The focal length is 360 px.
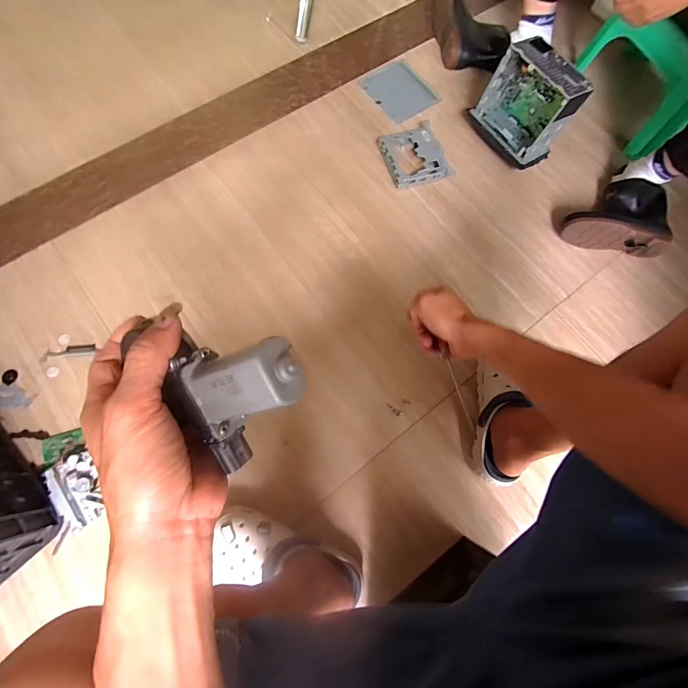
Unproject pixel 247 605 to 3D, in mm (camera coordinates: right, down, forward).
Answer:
(-112, 304, 414)

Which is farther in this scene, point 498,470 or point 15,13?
point 15,13

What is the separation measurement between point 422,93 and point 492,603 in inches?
41.68

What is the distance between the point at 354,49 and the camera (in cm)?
97.0

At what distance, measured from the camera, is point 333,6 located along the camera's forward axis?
1.015 m

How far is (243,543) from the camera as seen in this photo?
57.3cm

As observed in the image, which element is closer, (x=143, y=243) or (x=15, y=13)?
(x=143, y=243)

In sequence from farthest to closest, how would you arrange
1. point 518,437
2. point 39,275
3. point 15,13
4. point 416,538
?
point 15,13 > point 39,275 > point 416,538 > point 518,437

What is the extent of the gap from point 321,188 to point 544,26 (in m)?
0.641

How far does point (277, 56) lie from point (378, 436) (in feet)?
3.269

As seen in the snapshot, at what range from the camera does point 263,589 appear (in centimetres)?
43.8

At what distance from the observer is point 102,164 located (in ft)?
2.681

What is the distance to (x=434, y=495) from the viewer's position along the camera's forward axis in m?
0.665

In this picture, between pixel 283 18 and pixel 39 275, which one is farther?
pixel 283 18

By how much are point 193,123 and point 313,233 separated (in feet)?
1.429

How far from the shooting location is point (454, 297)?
1.522ft

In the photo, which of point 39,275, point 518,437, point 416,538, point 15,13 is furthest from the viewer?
point 15,13

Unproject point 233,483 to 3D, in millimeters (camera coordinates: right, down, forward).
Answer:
(-197, 249, 637)

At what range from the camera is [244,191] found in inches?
32.46

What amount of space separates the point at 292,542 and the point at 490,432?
15.36 inches

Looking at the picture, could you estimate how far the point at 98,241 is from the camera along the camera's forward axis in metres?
0.772

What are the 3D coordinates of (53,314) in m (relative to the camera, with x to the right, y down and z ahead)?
(-0.587, -0.060, 0.719)

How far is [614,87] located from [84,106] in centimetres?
135.7
